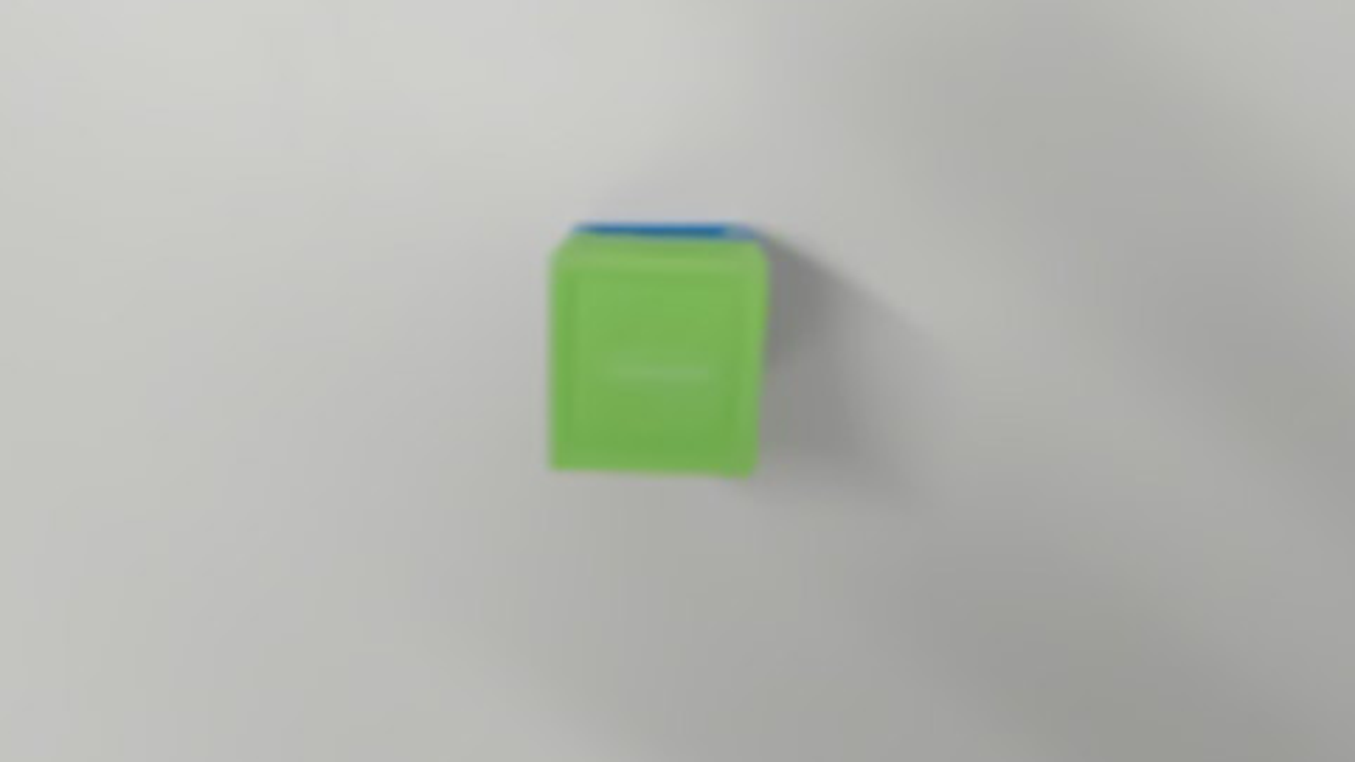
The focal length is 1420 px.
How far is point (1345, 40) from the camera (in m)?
0.439
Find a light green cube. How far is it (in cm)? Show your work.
Pixel: (659, 307)
Edge pixels: (553, 346), (764, 352)
Apparent size = √((764 − 553)² + (352 − 346)²) = 211 px
Physical size ≈ 5.3 cm
Depth = focal length × physical size ÷ apparent size = 1420 × 5.3 ÷ 211 = 35.7 cm
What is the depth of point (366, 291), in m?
0.460
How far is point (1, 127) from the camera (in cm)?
44.5
